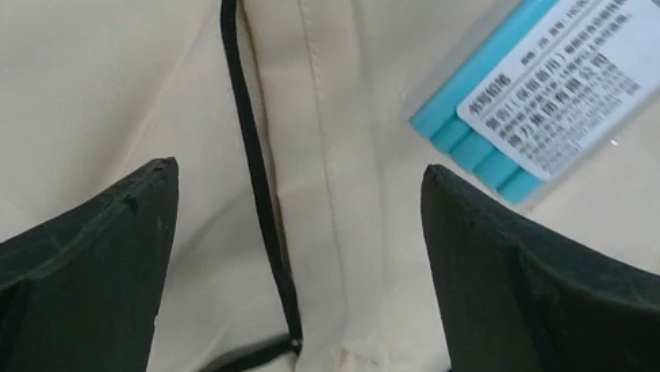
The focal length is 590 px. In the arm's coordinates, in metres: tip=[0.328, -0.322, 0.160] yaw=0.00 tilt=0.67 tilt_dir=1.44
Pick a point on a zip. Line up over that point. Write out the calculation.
Zip: pixel (268, 215)
Spot straight below the gripper: (279, 116)
Gap right in the picture ~ -0.007 m
Gap up in the picture ~ -0.018 m
Picture right, in the arm's axes = (cos(yaw), sin(yaw)) = (cos(0.00), sin(0.00)) = (1.000, 0.000)
Picture up, in the arm's axes = (-sin(yaw), cos(yaw)) = (0.000, 1.000)
Move = gap right * picture right + gap up * picture up = -0.007 * (1.000, 0.000) + (-0.018) * (0.000, 1.000) = (-0.007, -0.018) m
New position = tip + move = (0.328, -0.322) + (-0.007, -0.018) = (0.321, -0.340) m
Distance to move = sqrt((-0.007)**2 + (-0.018)**2) = 0.019 m
Lined up to begin with (within 0.02 m)? 0.019 < 0.02, so yes
